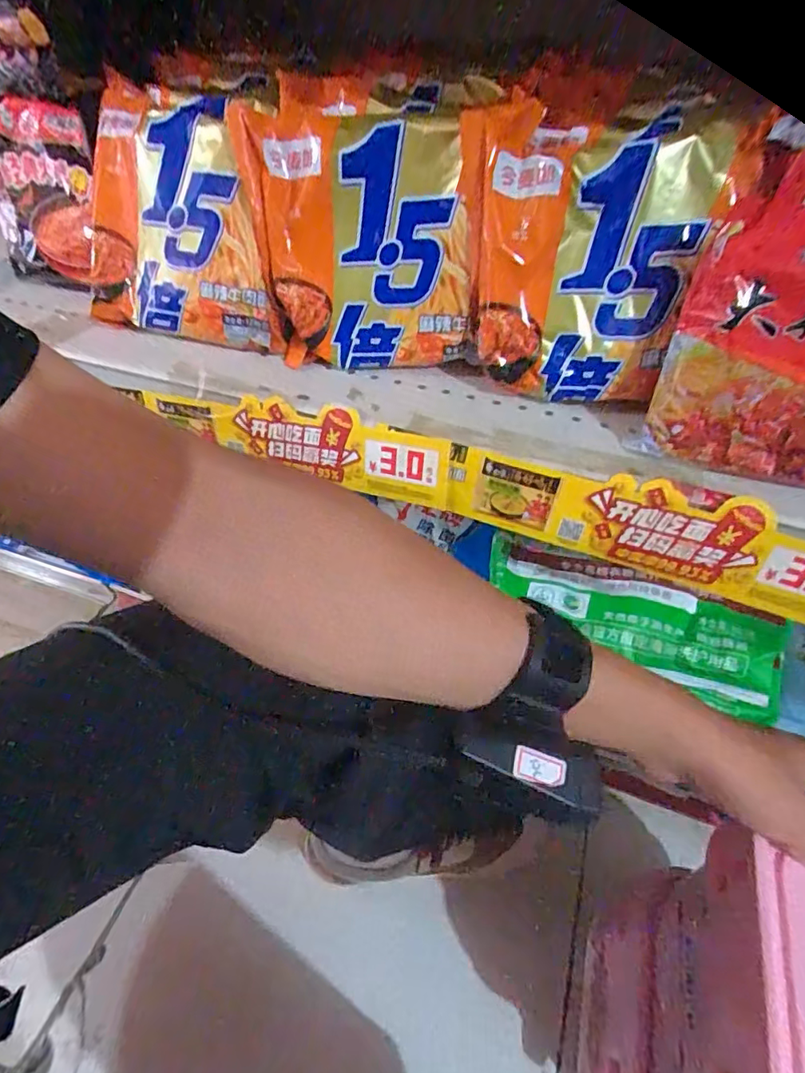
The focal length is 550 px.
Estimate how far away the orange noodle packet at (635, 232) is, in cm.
34.3
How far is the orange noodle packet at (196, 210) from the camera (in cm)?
39.6
